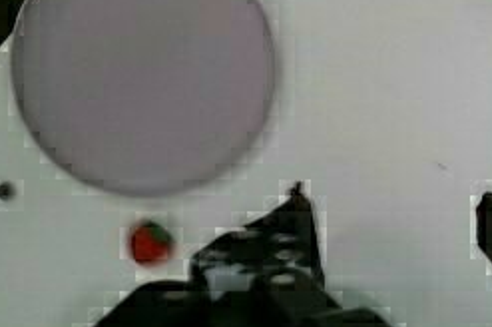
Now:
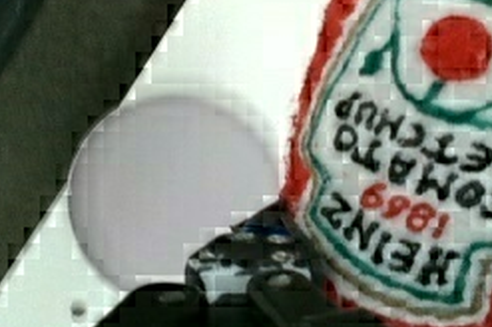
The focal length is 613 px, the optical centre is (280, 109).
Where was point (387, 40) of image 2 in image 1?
out of view
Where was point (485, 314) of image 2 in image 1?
out of view
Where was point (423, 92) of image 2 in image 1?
out of view
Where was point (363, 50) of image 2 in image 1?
out of view
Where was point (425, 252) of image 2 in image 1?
out of view
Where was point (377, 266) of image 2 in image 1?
out of view
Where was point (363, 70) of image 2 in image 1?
out of view
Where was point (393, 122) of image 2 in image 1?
out of view
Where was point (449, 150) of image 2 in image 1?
out of view
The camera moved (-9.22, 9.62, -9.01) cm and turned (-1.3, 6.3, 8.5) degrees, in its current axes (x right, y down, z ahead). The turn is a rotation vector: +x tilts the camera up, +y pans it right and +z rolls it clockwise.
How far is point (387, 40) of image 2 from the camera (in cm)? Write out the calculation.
Same point in image 1: out of view, so can't triangulate
Depth ≈ 14.0 cm
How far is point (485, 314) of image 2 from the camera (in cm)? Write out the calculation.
Same point in image 1: out of view, so can't triangulate
Depth ≈ 14.7 cm
